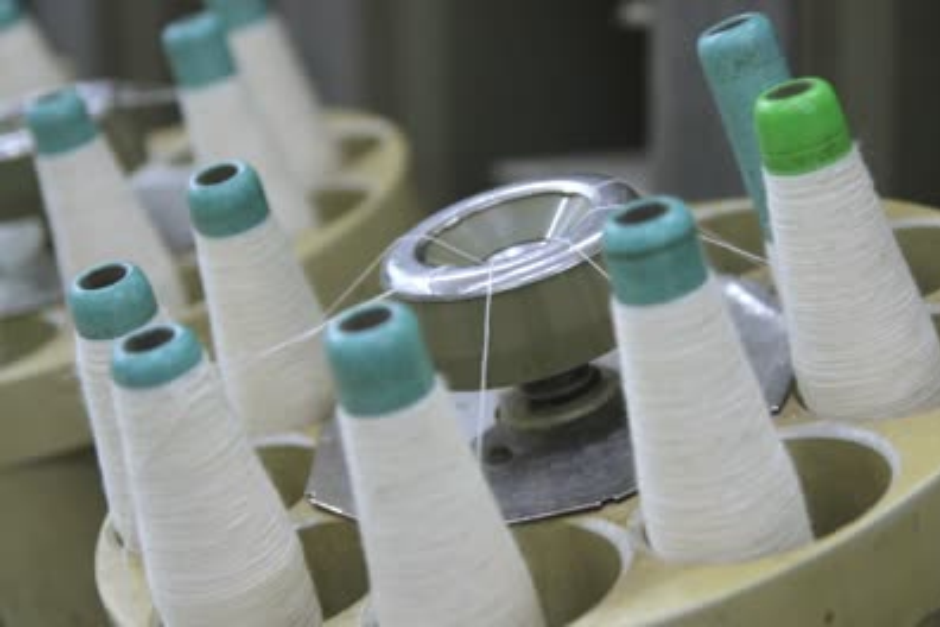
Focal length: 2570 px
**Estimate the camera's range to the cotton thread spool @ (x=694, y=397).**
67.3 cm

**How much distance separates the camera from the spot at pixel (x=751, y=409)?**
68.3 cm

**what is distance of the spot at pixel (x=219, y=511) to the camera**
70.3 cm

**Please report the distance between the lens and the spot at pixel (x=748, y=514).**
68.7 cm

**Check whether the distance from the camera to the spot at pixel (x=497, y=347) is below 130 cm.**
Yes

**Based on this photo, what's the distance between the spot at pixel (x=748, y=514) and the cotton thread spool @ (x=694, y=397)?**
3.8 cm

